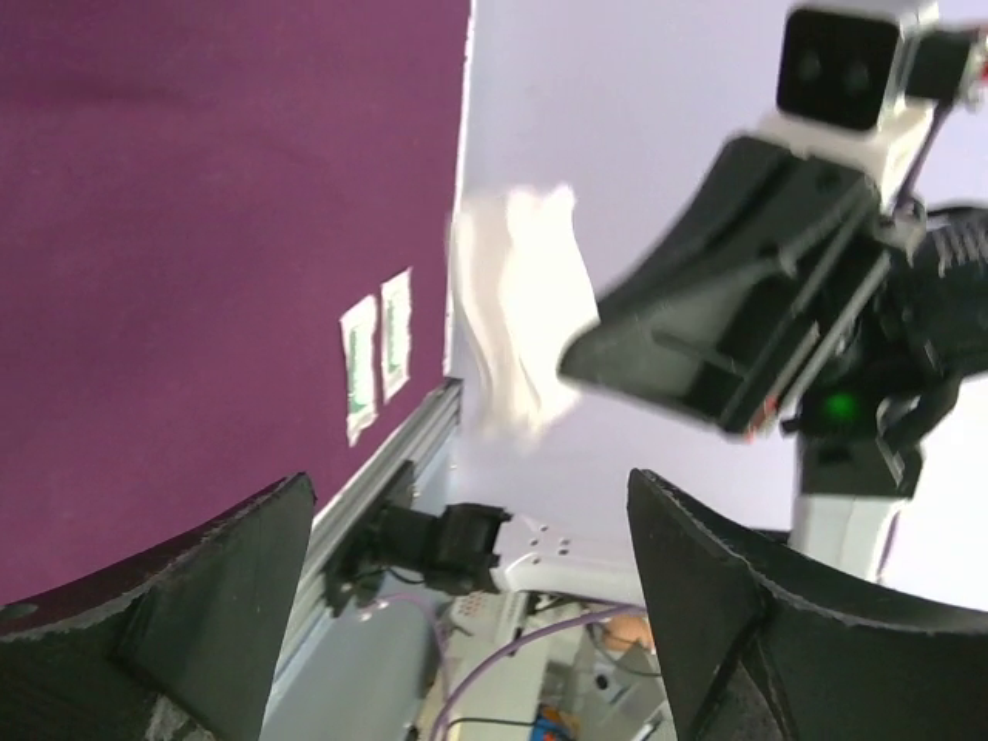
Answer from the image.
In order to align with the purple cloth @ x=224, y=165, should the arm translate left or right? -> From what I can see, left.
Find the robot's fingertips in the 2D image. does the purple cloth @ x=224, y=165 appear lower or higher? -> In the 2D image, the purple cloth @ x=224, y=165 appears higher than the robot's fingertips.
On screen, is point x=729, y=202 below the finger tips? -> No.
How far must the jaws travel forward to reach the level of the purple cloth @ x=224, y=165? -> Close to 21.9 cm.
